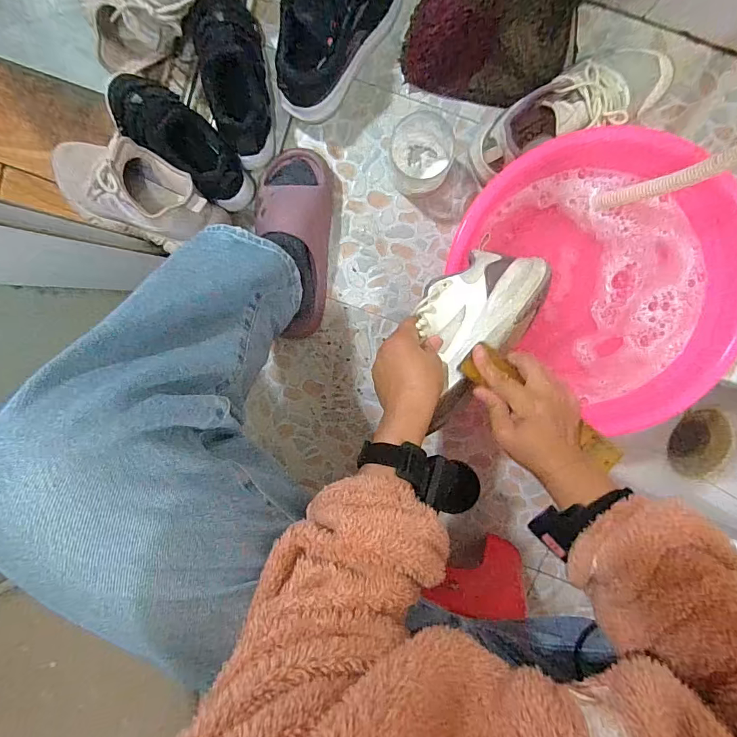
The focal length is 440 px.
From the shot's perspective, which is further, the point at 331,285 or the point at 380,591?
the point at 331,285

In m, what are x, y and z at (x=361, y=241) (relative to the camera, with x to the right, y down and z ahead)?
(-0.011, -0.189, 0.648)

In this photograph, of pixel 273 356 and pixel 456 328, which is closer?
pixel 456 328

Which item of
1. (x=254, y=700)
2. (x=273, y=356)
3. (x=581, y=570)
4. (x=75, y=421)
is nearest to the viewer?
(x=254, y=700)

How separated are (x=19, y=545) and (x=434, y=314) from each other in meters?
0.397

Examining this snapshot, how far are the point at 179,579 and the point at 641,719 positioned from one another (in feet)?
0.926

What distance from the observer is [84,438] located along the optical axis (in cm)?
25.5

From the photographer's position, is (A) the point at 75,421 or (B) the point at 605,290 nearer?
(A) the point at 75,421

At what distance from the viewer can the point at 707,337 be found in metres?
0.555

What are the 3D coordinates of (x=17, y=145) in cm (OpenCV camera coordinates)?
(-53.3, -33.8, 65.5)

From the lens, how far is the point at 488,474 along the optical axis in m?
0.698

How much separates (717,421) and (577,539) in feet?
2.186

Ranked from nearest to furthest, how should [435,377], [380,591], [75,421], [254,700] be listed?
[254,700]
[75,421]
[380,591]
[435,377]

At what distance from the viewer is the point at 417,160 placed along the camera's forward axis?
0.621m

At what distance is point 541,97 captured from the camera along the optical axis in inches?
20.54

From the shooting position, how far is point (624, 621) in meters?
0.328

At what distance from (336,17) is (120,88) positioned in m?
0.290

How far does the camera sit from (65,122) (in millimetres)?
653

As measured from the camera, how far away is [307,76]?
0.549 metres

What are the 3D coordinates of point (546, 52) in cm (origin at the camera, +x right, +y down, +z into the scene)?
(23.1, -41.1, 57.3)

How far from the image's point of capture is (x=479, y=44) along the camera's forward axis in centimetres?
53.8

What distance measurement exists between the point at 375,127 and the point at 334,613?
0.607 m

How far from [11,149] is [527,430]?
32.63 inches
